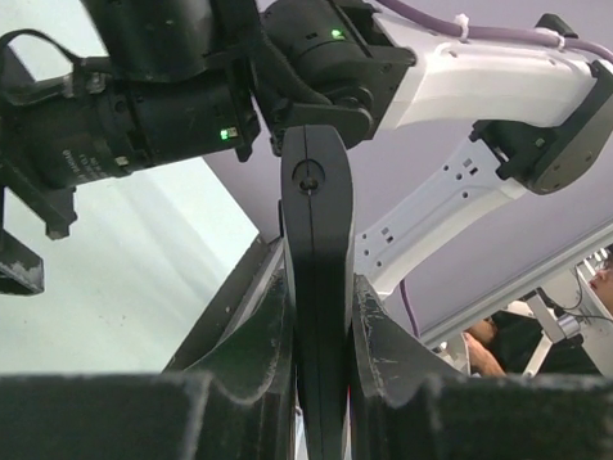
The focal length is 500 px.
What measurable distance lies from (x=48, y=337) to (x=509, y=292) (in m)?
0.707

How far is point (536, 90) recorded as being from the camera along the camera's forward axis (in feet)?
1.135

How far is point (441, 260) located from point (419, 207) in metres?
0.397

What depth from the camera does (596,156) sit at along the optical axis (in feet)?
1.346

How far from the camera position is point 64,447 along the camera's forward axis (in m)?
0.035

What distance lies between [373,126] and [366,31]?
2.18 inches

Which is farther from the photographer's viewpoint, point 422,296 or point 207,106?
point 422,296

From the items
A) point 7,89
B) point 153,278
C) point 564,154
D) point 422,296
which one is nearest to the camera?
point 7,89

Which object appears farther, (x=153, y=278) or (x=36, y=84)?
(x=153, y=278)

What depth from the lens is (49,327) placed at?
363 mm

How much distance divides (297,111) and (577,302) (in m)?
0.921

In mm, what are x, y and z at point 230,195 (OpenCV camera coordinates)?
(-118, -54, 796)

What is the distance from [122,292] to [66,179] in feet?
0.666

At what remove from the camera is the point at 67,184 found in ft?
0.892

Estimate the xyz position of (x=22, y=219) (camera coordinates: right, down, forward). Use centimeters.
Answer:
(-21.9, -0.9, 39.7)

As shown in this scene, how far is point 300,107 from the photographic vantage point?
254mm

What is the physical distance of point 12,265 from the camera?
267mm

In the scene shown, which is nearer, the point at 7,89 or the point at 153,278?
the point at 7,89

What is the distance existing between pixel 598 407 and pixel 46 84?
0.281 meters

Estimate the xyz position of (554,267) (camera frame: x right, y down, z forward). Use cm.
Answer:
(41.1, 6.3, 81.2)

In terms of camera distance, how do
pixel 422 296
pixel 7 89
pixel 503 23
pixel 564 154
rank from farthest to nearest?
1. pixel 422 296
2. pixel 503 23
3. pixel 564 154
4. pixel 7 89

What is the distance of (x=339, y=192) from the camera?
0.263ft

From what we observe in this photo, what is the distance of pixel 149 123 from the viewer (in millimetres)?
256
